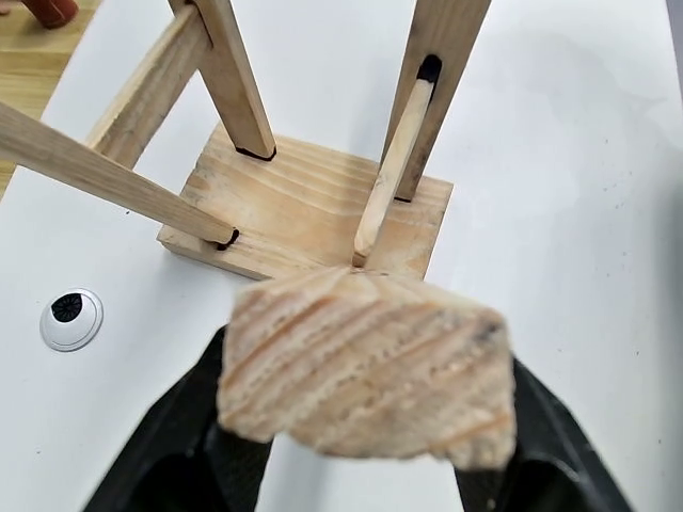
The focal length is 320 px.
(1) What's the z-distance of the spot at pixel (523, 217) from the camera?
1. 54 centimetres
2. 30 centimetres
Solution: 2. 30 centimetres
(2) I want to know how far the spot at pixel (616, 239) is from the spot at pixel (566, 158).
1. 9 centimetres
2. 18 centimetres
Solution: 1. 9 centimetres
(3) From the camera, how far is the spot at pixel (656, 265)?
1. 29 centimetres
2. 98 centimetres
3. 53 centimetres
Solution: 1. 29 centimetres
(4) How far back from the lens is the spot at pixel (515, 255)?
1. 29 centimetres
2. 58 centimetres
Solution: 1. 29 centimetres
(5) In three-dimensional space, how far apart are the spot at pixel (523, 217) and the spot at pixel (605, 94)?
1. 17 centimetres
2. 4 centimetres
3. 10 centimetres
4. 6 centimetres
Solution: 1. 17 centimetres
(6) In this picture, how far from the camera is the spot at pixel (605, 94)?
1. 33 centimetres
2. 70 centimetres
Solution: 1. 33 centimetres
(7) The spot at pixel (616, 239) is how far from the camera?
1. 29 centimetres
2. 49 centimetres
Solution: 1. 29 centimetres
